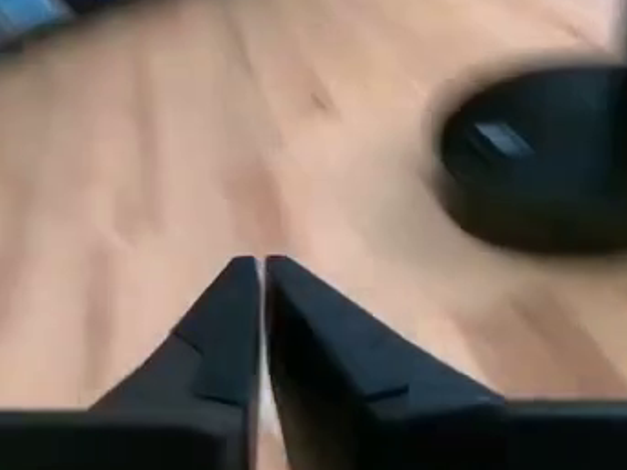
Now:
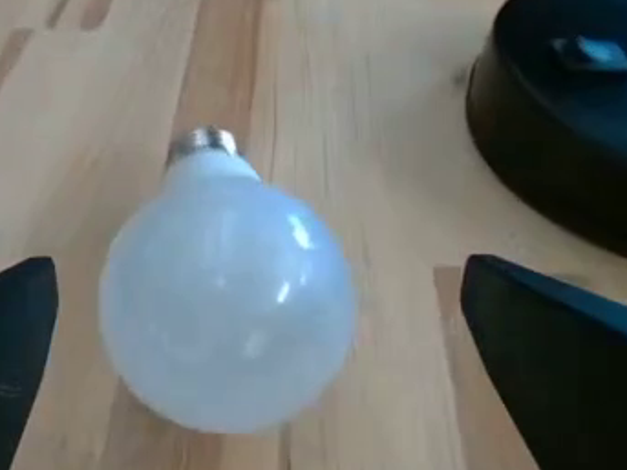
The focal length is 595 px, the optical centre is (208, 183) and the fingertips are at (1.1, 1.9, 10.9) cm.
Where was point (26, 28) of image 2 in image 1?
[101, 237]
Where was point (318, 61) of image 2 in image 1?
[319, 186]
